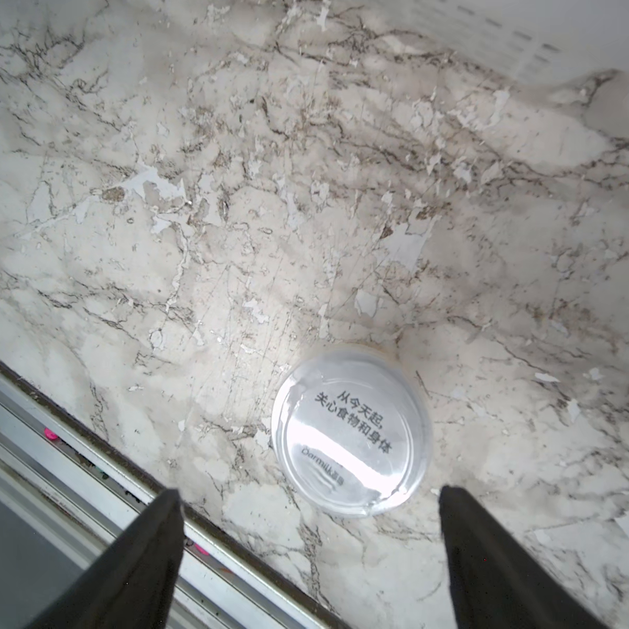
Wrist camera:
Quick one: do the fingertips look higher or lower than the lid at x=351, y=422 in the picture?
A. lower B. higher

A

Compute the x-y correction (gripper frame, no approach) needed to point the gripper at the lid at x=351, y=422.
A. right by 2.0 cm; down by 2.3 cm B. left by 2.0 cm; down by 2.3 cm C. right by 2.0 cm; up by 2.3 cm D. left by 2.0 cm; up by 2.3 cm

A

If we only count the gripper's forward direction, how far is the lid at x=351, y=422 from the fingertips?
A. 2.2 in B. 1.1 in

A

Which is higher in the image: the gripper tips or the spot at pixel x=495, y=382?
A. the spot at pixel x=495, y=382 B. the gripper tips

A

